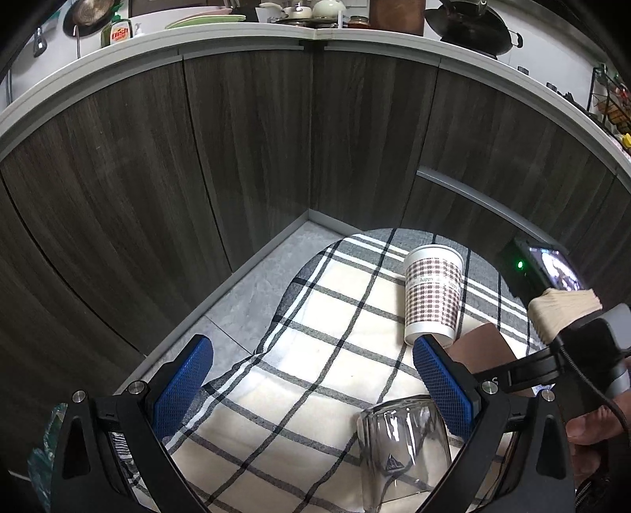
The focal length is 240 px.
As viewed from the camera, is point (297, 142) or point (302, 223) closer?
point (297, 142)

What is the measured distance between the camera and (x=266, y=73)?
1.572 feet

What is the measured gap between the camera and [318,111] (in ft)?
2.300

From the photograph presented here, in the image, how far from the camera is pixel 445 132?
522mm

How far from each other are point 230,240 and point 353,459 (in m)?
0.673

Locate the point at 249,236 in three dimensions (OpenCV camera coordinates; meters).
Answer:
(-0.210, -0.106, 0.788)

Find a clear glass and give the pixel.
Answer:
(406,446)

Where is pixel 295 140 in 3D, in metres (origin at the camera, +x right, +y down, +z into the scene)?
(-0.055, -0.428, 0.734)

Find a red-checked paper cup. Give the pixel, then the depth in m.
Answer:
(432, 292), 0.216 m

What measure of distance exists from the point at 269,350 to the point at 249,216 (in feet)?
1.912

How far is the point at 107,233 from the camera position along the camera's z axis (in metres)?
0.354

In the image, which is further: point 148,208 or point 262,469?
point 148,208

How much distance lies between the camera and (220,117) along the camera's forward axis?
1.507 feet

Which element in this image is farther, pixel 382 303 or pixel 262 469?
pixel 382 303

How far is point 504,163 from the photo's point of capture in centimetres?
46.1

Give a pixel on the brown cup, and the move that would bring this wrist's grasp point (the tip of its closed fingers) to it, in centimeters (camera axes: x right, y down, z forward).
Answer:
(483, 349), offset (15.8, 4.0, 4.4)

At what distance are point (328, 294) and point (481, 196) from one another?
613 mm

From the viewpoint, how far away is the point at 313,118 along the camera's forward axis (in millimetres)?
730

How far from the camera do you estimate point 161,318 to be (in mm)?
589

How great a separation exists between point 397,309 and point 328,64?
29.01 inches

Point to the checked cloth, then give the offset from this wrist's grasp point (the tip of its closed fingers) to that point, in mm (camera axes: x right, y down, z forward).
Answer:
(315, 315), offset (4, 17, 129)
